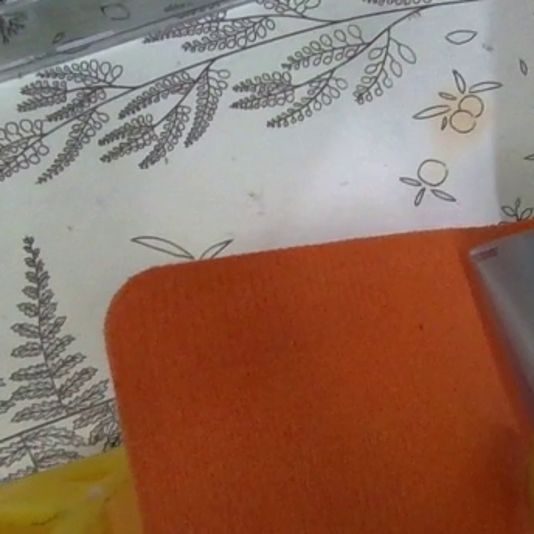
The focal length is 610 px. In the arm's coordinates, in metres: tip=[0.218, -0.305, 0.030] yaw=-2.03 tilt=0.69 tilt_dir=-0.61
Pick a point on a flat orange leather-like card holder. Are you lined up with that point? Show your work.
Flat orange leather-like card holder: at (303, 370)
Spot straight below the gripper: (348, 465)
Error right in the image ≈ -0.008 m
Error up in the image ≈ 0.015 m
Image right, in the arm's axes = (cos(yaw), sin(yaw)) = (cos(-2.03), sin(-2.03)) = (-0.443, -0.896)
Image up, in the arm's axes = (-sin(yaw), cos(yaw)) = (0.896, -0.443)
Move = error right × image right + error up × image up = -0.008 × (-0.443, -0.896) + 0.015 × (0.896, -0.443) = (0.017, 0.001) m
Goal = tip + move = (0.218, -0.305) + (0.017, 0.001) = (0.235, -0.304) m
Length of the move = √(0.017² + 0.001²) = 0.017 m
Lined up (within 0.02 m)? 0.017 < 0.02, so yes
